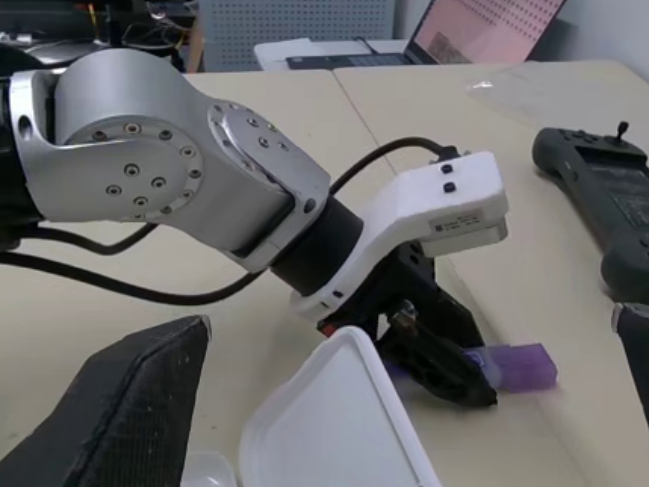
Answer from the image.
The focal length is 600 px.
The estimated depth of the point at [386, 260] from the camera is 28.9 centimetres.
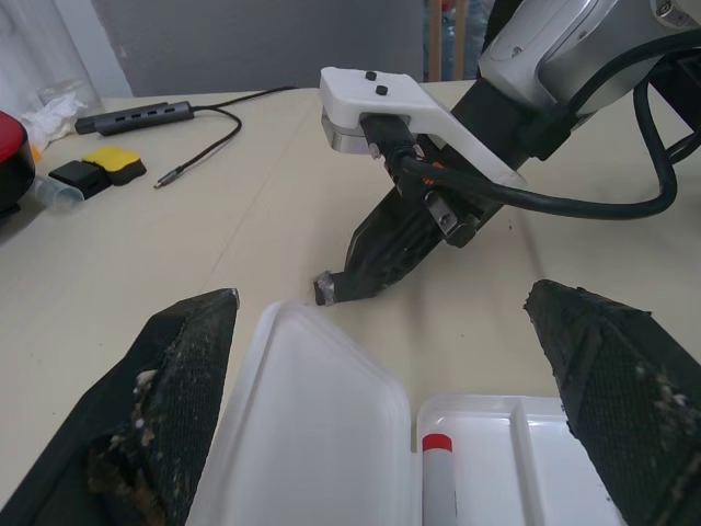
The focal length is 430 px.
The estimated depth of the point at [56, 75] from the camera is 56.4 centimetres.
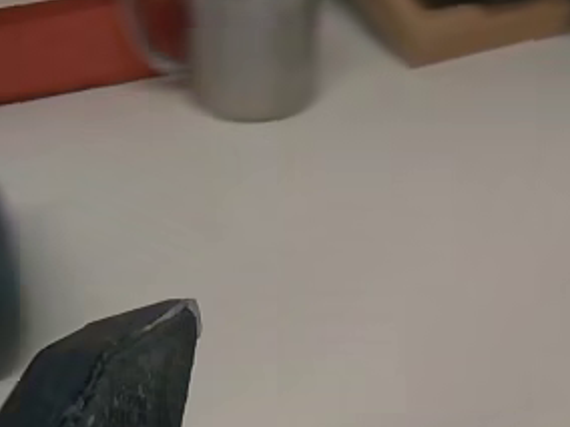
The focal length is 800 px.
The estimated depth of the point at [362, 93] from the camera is 43.6 centimetres.
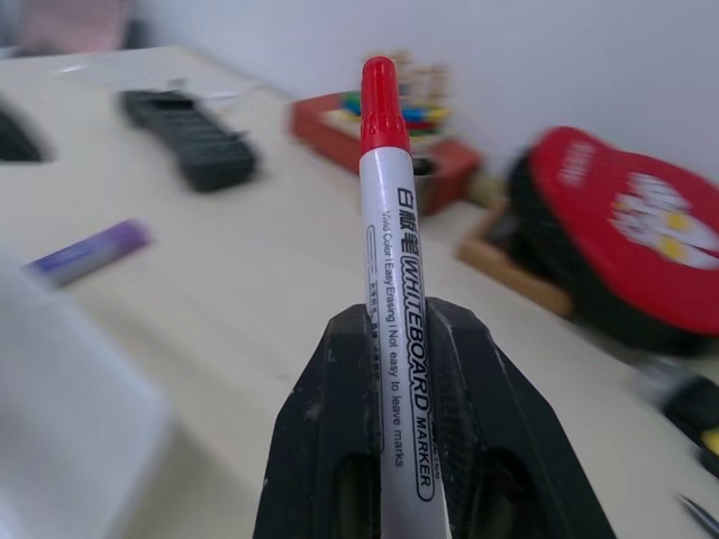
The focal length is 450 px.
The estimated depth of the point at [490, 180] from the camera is 54.8 centimetres.
